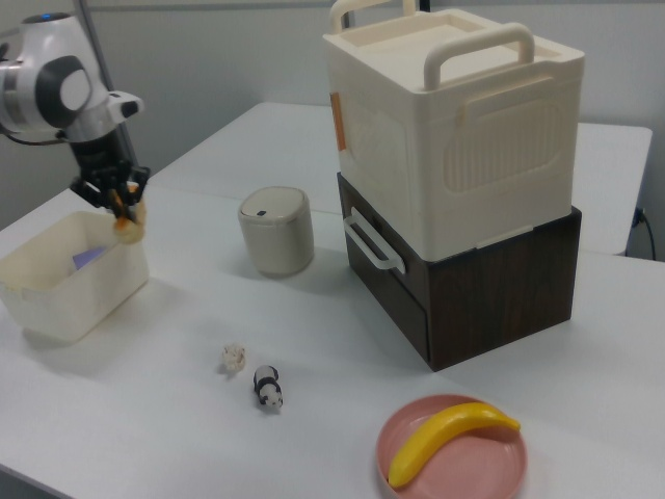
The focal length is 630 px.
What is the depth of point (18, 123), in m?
0.84
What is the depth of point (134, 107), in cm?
100.1
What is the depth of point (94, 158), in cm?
98.3
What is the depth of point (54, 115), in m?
0.83
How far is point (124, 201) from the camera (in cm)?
106.5
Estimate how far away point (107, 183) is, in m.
1.04
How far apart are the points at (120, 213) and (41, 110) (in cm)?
29.3
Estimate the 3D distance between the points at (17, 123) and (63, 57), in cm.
11.0
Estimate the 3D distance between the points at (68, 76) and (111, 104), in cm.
12.5
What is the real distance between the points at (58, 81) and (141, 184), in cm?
25.1
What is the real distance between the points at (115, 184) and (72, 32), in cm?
25.2
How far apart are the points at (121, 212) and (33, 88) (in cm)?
31.7
